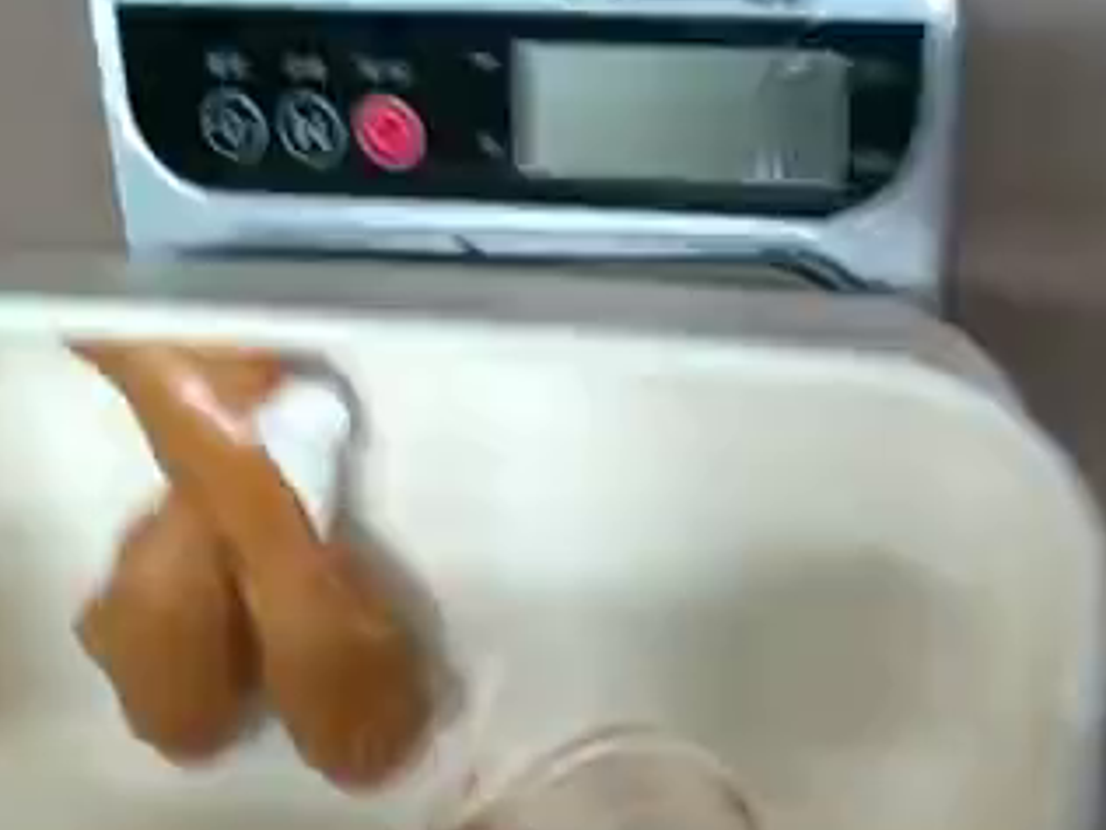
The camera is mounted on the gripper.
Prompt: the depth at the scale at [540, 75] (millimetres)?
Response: 227 mm

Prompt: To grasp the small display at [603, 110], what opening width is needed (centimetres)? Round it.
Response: 2 cm

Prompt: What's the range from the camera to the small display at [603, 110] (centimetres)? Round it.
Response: 23 cm

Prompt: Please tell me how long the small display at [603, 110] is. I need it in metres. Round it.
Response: 0.06 m

